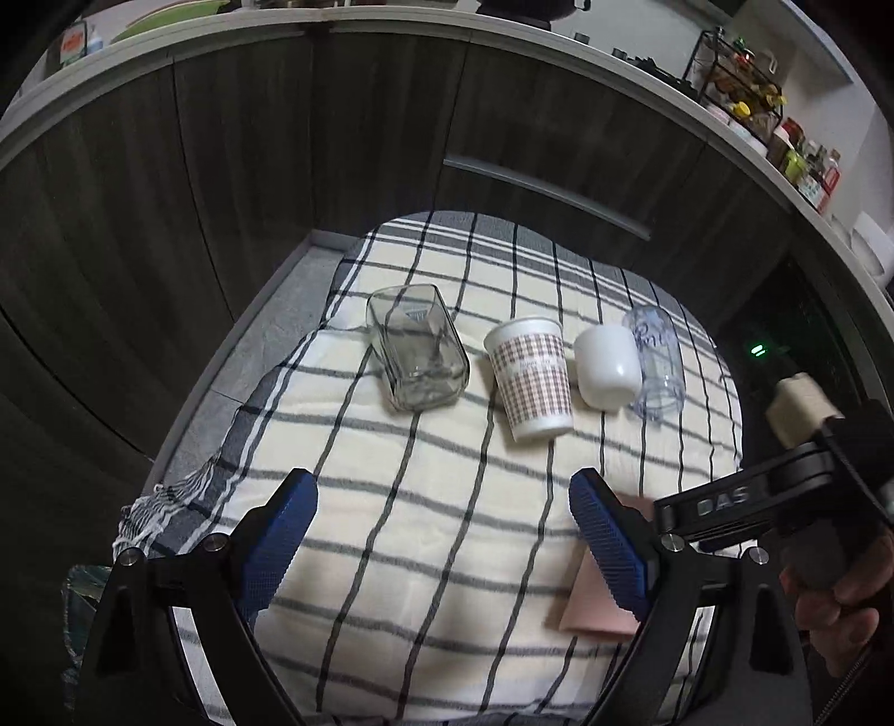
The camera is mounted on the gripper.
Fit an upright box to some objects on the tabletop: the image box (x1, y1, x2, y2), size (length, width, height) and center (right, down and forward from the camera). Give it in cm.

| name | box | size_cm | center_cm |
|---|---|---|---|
| clear glass cup | [367, 284, 470, 411] | [9.3, 6.3, 5.6] | [-3.0, -0.8, 28.2] |
| checkered paper cup | [484, 318, 573, 442] | [9.1, 5.8, 6.5] | [6.4, 2.1, 27.8] |

